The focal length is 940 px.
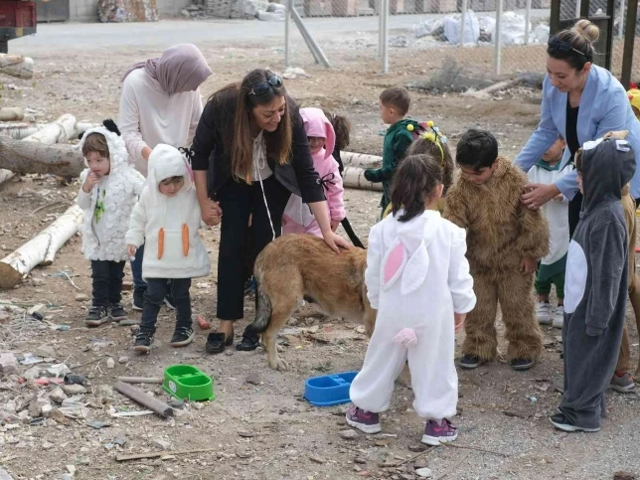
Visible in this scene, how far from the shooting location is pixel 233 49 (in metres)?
24.1

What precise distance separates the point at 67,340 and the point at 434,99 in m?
11.7

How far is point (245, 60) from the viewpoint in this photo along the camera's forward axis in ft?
71.7

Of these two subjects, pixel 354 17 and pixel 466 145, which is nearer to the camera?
pixel 466 145

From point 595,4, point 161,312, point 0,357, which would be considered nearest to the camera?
point 0,357

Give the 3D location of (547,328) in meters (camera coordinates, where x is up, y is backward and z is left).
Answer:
(-0.66, -7.05, -1.71)

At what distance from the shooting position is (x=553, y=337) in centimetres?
683

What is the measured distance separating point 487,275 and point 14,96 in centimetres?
1268

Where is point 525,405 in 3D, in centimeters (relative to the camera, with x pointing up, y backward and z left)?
(-100, -564, -123)

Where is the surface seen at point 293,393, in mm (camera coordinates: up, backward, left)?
(-947, -5809, 163)

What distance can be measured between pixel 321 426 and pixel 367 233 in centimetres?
400

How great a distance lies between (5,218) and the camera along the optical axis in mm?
9852

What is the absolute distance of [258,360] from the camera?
630cm

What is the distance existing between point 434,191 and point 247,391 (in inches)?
71.1

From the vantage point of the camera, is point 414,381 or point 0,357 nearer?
point 414,381

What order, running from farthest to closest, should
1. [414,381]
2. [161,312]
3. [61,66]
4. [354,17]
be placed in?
[354,17] → [61,66] → [161,312] → [414,381]

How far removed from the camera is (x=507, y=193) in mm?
5770

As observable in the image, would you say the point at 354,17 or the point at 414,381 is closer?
the point at 414,381

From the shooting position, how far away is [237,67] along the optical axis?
67.5ft

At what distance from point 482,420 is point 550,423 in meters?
0.38

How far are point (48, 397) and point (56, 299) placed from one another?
6.97 ft

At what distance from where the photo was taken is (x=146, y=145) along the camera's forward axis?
693 cm

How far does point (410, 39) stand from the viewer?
2797cm
